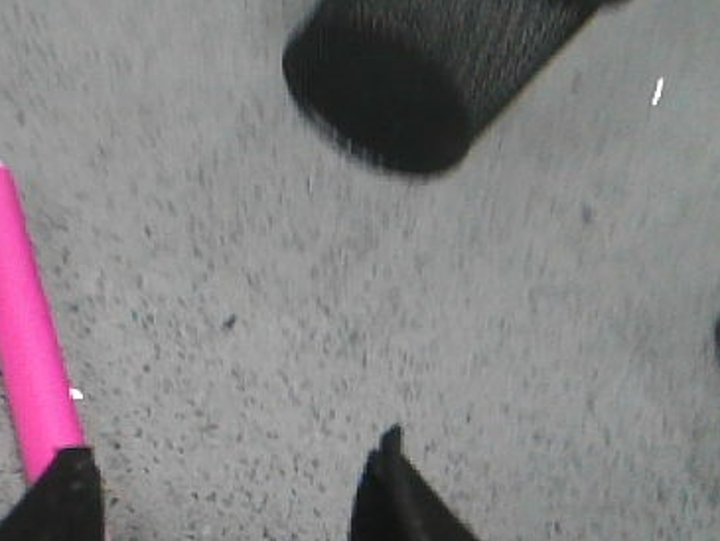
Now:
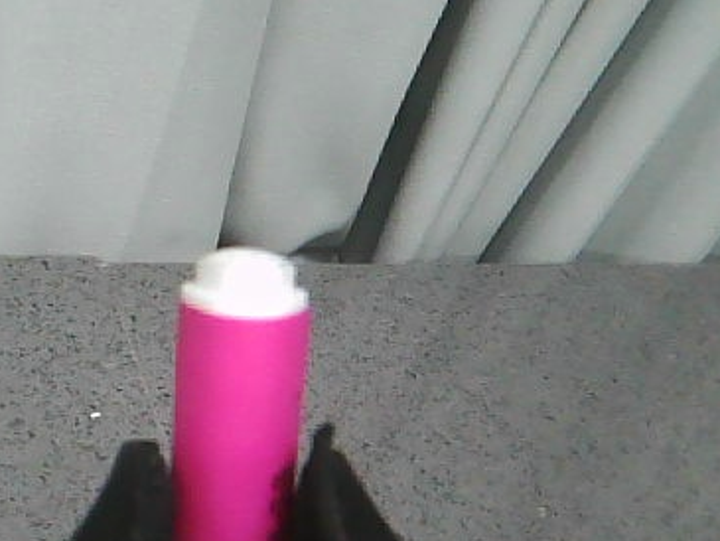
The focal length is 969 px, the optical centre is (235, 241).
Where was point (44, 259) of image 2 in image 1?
out of view
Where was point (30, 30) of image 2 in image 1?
out of view
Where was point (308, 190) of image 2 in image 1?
out of view
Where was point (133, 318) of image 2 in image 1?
out of view
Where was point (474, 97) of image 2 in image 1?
out of view
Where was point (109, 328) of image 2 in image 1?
out of view
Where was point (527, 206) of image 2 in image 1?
out of view
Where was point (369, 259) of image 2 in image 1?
out of view
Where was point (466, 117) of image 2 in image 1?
out of view
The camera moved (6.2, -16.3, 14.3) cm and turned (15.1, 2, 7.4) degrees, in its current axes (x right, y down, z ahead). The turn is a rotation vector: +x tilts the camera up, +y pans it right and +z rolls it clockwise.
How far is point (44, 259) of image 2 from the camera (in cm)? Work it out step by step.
In image 1: out of view, so can't triangulate
Depth by eye ≈ 43.4 cm
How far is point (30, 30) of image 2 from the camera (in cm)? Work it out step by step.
In image 1: out of view, so can't triangulate
Depth by eye ≈ 35.8 cm
